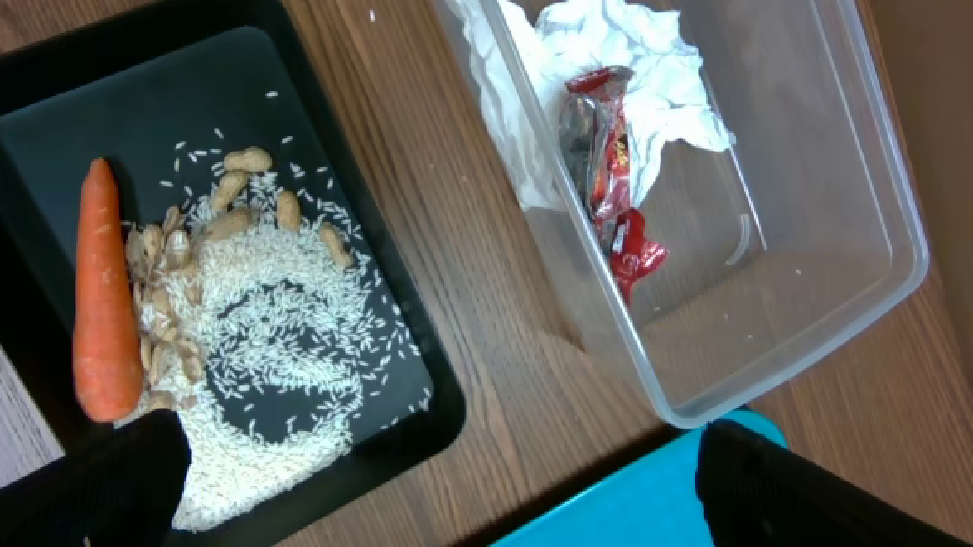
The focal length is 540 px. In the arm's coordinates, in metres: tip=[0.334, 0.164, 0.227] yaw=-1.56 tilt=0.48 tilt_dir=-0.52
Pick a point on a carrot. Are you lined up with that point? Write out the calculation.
Carrot: pixel (108, 373)
Spot straight below the gripper: (343, 289)
Gap right in the picture ~ -0.118 m
Gap up in the picture ~ -0.038 m
Picture right, in the arm's axes = (cos(yaw), sin(yaw)) = (cos(-1.56), sin(-1.56)) = (0.011, -1.000)
Picture up, in the arm's axes = (-sin(yaw), cos(yaw)) = (1.000, 0.011)
Move = gap right * picture right + gap up * picture up = -0.118 * (0.011, -1.000) + (-0.038) * (1.000, 0.011) = (-0.039, 0.118) m
Goal = tip + move = (0.334, 0.164) + (-0.039, 0.118) = (0.295, 0.282) m
Length of the move = sqrt((-0.039)**2 + 0.118**2) = 0.124 m
Lined up (within 0.02 m)? 0.124 >= 0.02, so no
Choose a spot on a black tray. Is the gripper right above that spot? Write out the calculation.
Black tray: pixel (14, 272)
Spot straight below the gripper: (343, 289)
Gap right in the picture ~ -0.168 m
Gap up in the picture ~ 0.012 m
Picture right, in the arm's axes = (cos(yaw), sin(yaw)) = (cos(-1.56), sin(-1.56)) = (0.011, -1.000)
Picture up, in the arm's axes = (-sin(yaw), cos(yaw)) = (1.000, 0.011)
Move = gap right * picture right + gap up * picture up = -0.168 * (0.011, -1.000) + 0.012 * (1.000, 0.011) = (0.010, 0.168) m
Goal = tip + move = (0.334, 0.164) + (0.010, 0.168) = (0.344, 0.332) m
Length of the move = sqrt(0.010**2 + 0.168**2) = 0.168 m
Lined up (within 0.02 m)? 0.168 >= 0.02, so no
